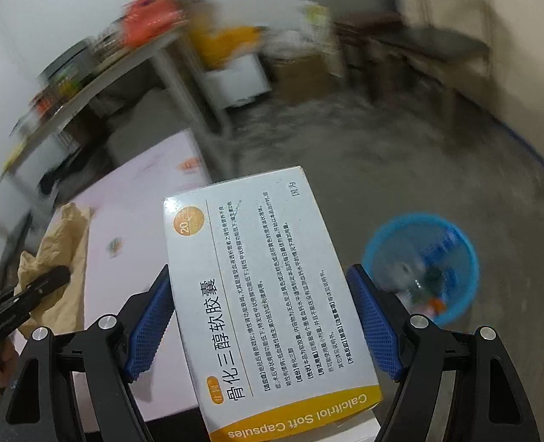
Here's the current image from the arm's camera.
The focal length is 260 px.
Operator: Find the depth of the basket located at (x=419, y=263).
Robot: I'd estimate 22 inches.
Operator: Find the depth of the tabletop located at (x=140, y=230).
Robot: I'd estimate 16 inches.
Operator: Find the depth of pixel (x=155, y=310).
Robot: I'd estimate 3 inches.
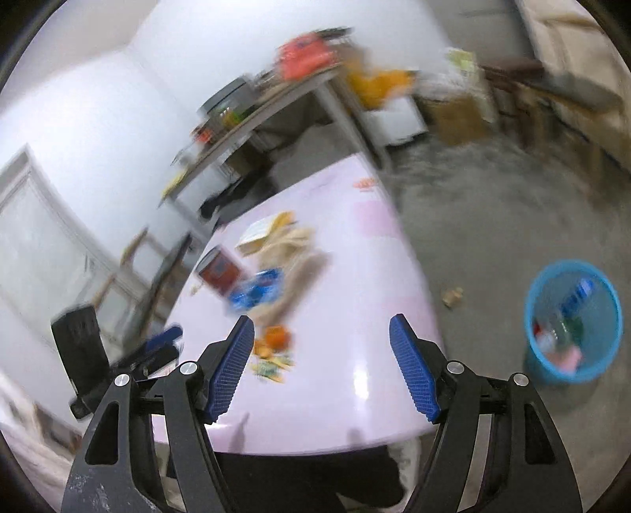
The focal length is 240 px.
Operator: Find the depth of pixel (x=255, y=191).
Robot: I'd estimate 53 inches.
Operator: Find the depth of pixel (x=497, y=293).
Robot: I'd estimate 23 inches.
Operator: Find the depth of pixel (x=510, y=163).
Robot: I'd estimate 33 inches.
